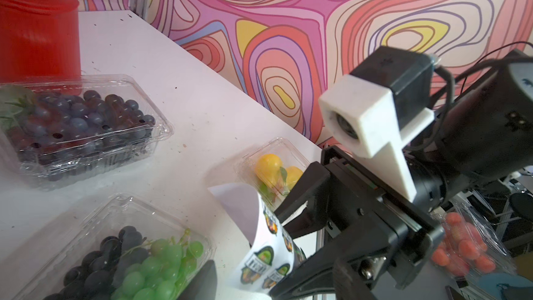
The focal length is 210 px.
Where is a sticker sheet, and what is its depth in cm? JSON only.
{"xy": [274, 256], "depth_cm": 11.1}
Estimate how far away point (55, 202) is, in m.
0.245
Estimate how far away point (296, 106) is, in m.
0.698
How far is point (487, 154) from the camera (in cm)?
14.4
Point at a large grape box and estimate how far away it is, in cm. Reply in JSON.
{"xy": [66, 129], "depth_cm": 23.6}
